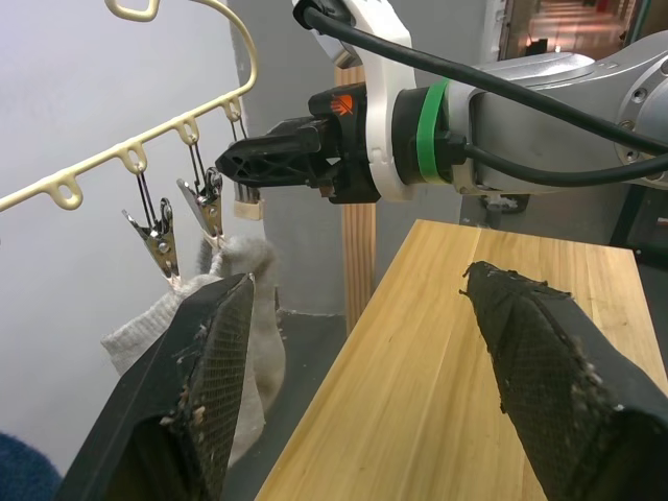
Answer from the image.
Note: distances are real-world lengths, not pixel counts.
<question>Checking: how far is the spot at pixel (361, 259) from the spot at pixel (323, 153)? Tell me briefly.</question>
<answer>Straight line: 36.7 centimetres.</answer>
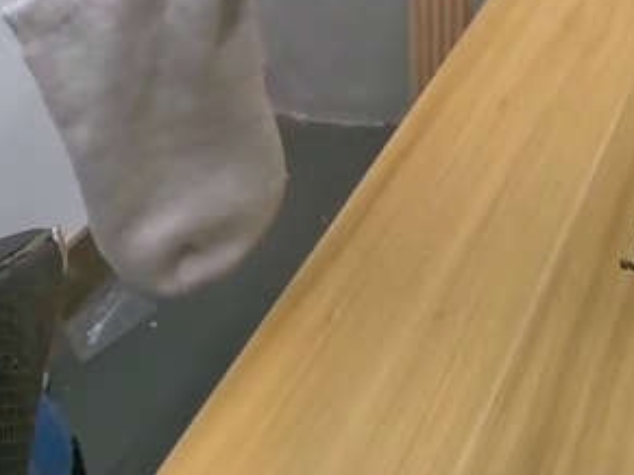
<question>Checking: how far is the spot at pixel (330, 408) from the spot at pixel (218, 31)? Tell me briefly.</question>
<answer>Straight line: 14.4 centimetres.</answer>
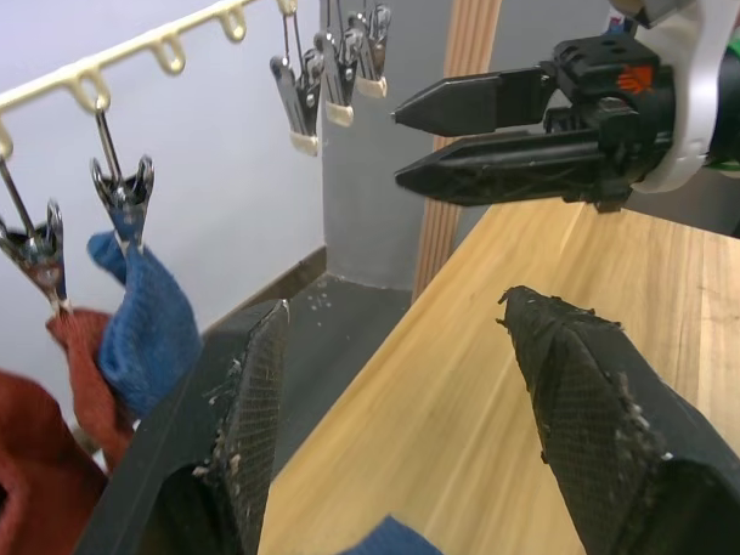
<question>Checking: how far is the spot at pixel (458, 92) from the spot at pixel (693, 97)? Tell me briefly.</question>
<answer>Straight line: 8.9 centimetres.</answer>
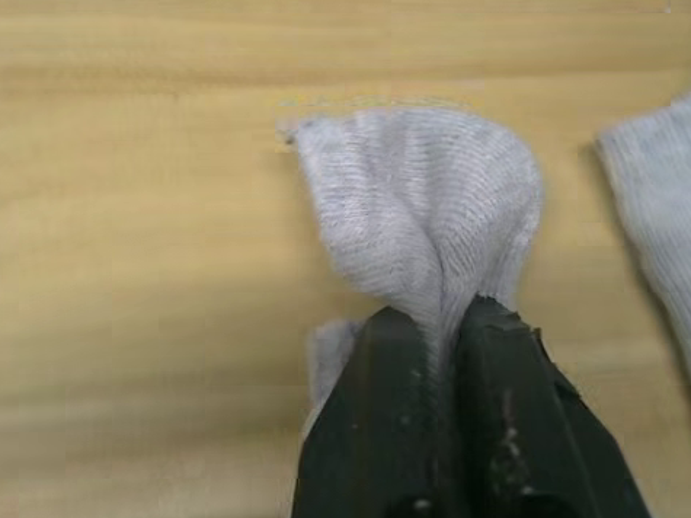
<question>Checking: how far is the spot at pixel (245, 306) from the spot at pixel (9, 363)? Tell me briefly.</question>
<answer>Straight line: 4.4 centimetres.</answer>
